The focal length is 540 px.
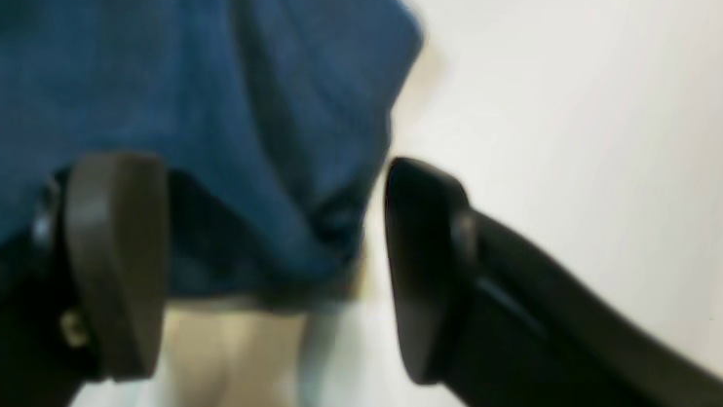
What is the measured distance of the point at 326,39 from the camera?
11.4cm

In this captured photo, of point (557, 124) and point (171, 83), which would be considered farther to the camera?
point (557, 124)

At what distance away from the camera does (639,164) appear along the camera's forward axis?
15.0 centimetres

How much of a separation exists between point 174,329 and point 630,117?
0.126 metres

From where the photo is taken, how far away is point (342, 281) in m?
0.122

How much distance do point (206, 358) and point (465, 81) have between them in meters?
0.090

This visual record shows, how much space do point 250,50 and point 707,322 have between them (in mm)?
133

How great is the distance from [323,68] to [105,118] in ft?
0.148

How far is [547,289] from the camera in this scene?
0.244 ft

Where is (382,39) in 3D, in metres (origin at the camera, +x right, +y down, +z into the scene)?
(0.004, -0.036, 0.122)

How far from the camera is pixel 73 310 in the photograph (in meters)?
0.076

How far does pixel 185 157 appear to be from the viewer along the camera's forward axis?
0.102m

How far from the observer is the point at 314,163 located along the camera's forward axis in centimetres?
10.8

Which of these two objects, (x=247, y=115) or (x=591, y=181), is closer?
(x=247, y=115)

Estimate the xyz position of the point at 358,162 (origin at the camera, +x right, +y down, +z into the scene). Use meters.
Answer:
(-0.001, -0.008, 0.110)

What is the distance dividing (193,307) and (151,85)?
1.86 inches

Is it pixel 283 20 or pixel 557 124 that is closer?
pixel 283 20

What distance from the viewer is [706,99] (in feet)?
0.522

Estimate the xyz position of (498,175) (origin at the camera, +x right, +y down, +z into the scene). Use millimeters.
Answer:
(32, -6, 137)

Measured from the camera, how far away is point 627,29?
0.154 m

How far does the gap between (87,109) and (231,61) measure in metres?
0.030
